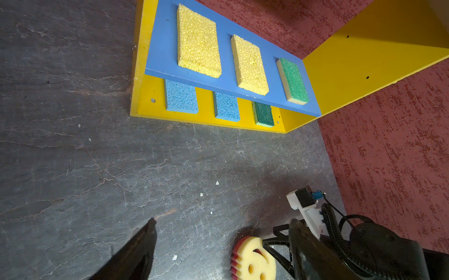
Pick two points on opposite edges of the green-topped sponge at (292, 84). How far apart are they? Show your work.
True span ~ 12.5 cm
Opposite edges: (284, 58), (299, 104)
Span in the image = sqrt((299 - 284)**2 + (104 - 58)**2) = 48 px
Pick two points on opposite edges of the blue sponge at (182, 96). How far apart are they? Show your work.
True span ~ 7.3 cm
Opposite edges: (165, 95), (196, 98)
Span in the image = sqrt((196 - 165)**2 + (98 - 95)**2) = 31 px
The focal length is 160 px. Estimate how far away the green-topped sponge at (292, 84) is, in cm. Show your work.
Distance = focal length * true span / span in the image = 160 * 12.5 / 48 = 41.7 cm
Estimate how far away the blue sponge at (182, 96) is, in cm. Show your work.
Distance = focal length * true span / span in the image = 160 * 7.3 / 31 = 37.7 cm
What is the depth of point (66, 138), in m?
0.264
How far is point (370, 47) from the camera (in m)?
0.392
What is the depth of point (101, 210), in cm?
25.8
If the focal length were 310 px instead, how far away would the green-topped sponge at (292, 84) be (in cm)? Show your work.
Distance = focal length * true span / span in the image = 310 * 12.5 / 48 = 80.7 cm
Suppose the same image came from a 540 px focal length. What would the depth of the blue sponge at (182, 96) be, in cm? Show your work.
Distance = focal length * true span / span in the image = 540 * 7.3 / 31 = 127.2 cm
